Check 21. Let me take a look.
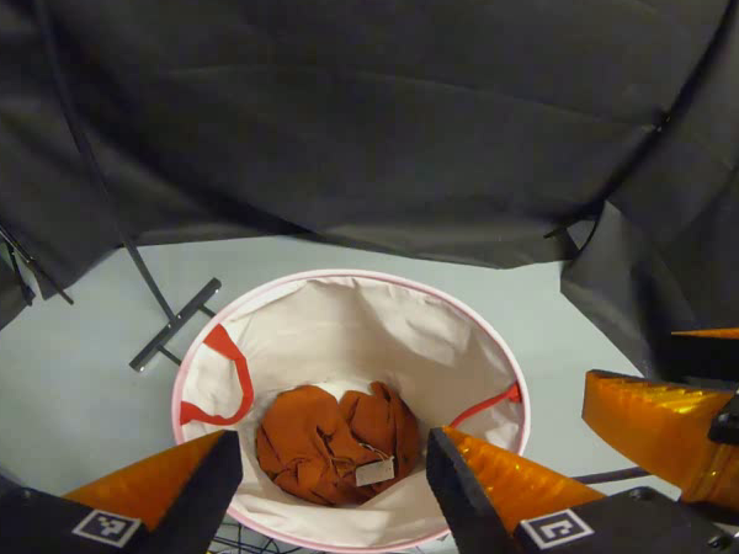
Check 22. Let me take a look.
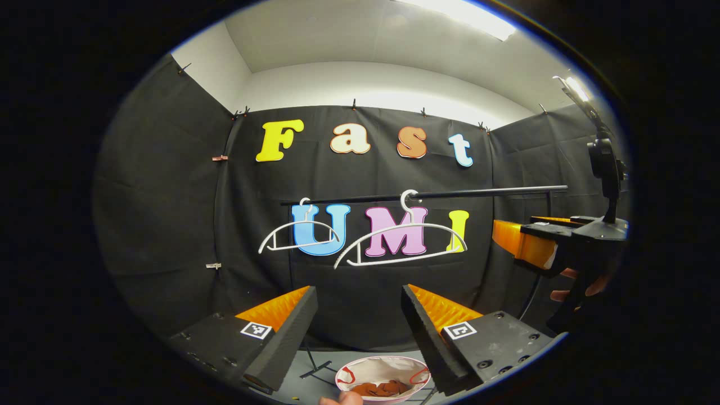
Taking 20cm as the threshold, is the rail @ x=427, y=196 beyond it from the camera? yes
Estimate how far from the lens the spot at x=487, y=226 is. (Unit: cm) It's about 100.6cm away.
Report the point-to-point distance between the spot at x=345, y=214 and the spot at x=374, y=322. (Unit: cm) Straight line: 75.9cm.
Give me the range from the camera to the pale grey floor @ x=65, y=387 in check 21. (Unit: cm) That's 70.0cm.
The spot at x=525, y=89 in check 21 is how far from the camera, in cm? The camera is 61.0cm from the spot at x=525, y=89 in check 21.
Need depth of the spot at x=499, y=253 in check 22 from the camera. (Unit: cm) Close to 93.2cm.
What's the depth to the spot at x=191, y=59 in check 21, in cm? It's roughly 49.0cm from the lens.
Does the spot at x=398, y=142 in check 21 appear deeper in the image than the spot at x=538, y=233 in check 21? no
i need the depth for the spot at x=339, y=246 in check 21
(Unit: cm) The camera is 103.4cm from the spot at x=339, y=246 in check 21.
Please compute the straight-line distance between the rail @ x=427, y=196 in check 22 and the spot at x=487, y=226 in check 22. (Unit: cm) Best guess: 95.1cm.
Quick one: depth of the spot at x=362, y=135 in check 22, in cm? Maybe 105.5cm.
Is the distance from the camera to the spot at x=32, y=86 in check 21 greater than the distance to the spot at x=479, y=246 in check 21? no
